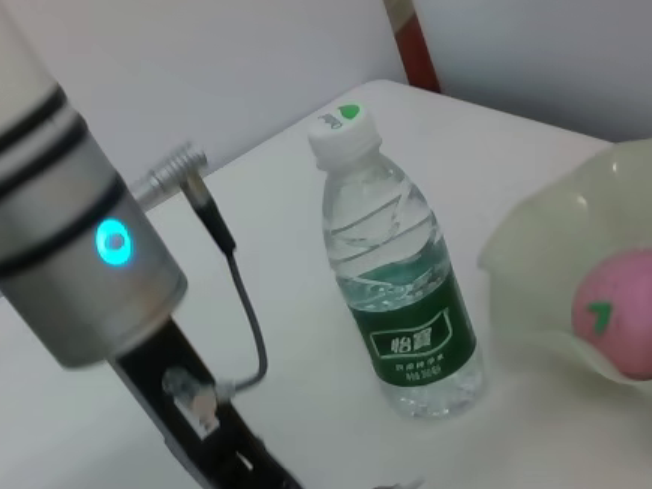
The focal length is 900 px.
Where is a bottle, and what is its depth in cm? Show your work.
Location: (390, 261)
Edges: (332, 109), (450, 415)
Size in pixels = sqrt((450 - 332)^2 + (415 - 109)^2) = 328 px
Real size ≈ 18.2 cm
Depth = focal length * real size / size in pixels = 900 * 18.2 / 328 = 49.9 cm
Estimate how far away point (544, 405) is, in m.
0.49
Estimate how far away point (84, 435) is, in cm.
64.7
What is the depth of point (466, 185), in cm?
70.8
